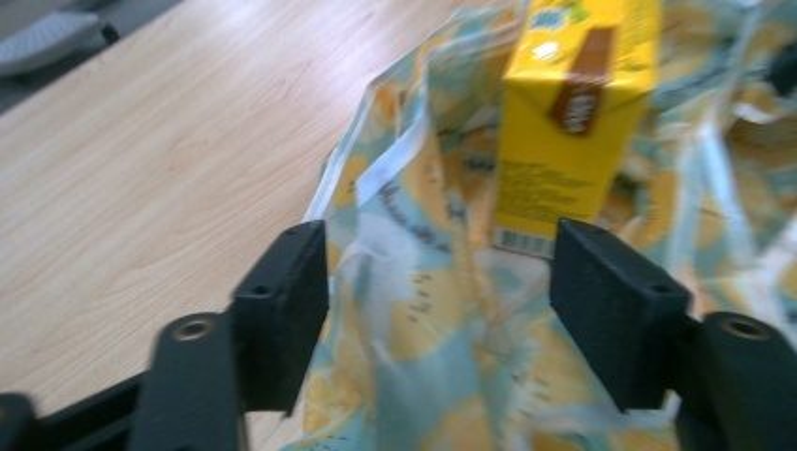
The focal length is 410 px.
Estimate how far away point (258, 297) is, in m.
0.069
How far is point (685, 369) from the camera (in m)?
0.066
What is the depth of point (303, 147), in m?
0.268
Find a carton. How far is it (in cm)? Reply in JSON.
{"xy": [572, 141], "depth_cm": 13.2}
